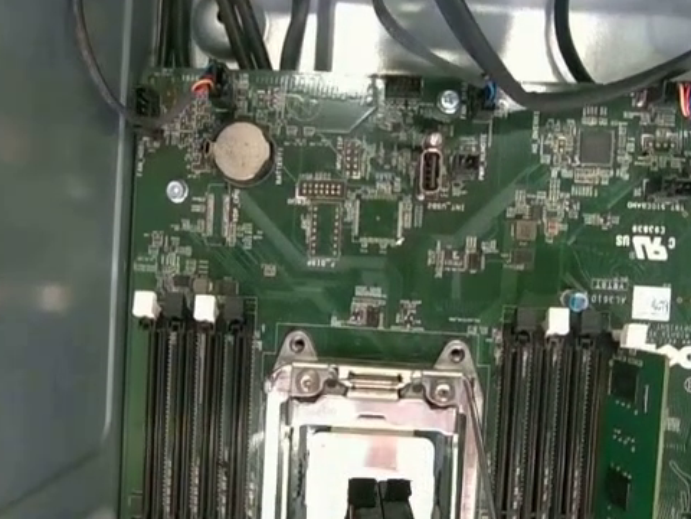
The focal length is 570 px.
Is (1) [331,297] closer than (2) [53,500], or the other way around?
(2) [53,500]

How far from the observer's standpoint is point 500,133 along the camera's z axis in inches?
7.89

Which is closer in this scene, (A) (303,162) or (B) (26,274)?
(B) (26,274)

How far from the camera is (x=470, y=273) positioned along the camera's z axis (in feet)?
0.66

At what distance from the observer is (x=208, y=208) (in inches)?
8.05

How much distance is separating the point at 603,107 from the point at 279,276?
12.7 cm

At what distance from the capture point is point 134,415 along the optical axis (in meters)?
0.20

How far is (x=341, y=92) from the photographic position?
0.20 meters

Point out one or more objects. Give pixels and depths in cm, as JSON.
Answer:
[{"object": "green card", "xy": [626, 457], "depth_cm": 17.6}, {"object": "silvery cover", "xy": [370, 382], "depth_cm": 19.4}]

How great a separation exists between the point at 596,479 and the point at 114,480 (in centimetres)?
16.9

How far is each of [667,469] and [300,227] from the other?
0.505 ft

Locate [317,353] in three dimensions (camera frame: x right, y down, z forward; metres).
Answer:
(-0.010, 0.033, 0.201)

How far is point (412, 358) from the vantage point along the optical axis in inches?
7.86

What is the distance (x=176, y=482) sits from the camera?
0.20 meters

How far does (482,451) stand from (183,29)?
191mm

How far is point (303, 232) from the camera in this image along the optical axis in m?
0.20

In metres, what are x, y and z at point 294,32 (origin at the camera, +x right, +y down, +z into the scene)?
(-0.019, -0.085, 0.217)

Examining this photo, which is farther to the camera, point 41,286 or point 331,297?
point 331,297
